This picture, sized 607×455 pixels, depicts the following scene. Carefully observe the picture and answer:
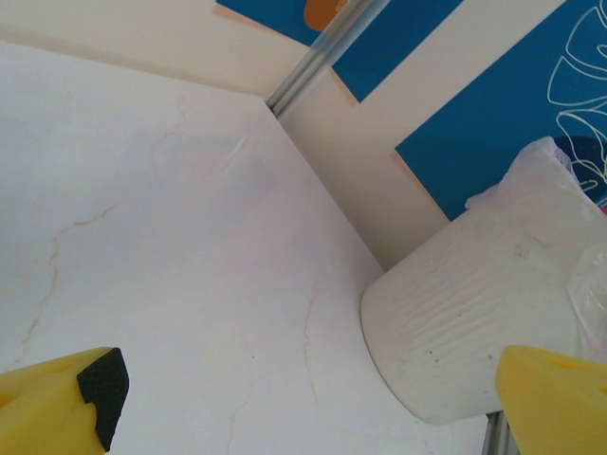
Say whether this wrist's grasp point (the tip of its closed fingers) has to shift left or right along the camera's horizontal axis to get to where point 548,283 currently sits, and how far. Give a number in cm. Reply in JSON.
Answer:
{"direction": "right", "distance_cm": 23.2}

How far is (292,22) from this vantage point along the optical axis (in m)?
0.62

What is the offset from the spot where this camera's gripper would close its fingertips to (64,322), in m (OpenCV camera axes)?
(-0.174, 0.034, 0.173)

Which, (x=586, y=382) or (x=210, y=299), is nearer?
(x=586, y=382)

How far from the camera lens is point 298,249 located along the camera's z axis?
51.9 centimetres

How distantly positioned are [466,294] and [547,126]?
0.33m

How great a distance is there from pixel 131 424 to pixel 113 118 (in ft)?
1.06

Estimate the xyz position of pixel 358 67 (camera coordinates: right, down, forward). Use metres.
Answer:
(0.104, -0.302, 0.704)

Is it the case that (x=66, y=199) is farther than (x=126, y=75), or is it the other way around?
(x=126, y=75)

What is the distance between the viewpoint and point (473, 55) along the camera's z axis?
599 millimetres

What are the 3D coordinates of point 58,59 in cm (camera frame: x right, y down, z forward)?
(-27.8, -19.0, 41.7)

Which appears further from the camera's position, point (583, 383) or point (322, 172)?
point (322, 172)

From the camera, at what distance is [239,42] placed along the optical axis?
586 millimetres

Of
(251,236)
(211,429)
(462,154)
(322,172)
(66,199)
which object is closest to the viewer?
(211,429)

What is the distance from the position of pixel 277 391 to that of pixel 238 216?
0.22 meters

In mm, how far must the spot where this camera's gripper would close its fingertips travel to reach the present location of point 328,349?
366

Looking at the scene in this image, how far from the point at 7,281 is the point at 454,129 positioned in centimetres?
63.0

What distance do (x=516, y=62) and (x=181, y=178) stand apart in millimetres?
529

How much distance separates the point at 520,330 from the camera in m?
0.37

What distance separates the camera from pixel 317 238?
1.869 ft

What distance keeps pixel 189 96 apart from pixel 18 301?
1.291ft

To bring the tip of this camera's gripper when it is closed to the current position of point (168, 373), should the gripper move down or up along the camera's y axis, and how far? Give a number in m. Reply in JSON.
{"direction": "down", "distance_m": 0.082}

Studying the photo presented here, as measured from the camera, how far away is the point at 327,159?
76.8 cm

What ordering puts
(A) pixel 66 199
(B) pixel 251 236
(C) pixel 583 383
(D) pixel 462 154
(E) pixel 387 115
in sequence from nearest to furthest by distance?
1. (C) pixel 583 383
2. (A) pixel 66 199
3. (B) pixel 251 236
4. (D) pixel 462 154
5. (E) pixel 387 115

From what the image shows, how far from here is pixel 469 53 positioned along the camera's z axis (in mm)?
602

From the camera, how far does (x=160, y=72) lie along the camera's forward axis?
0.54 meters

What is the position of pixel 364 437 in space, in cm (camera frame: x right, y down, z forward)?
(6.5, 22.5, 39.6)
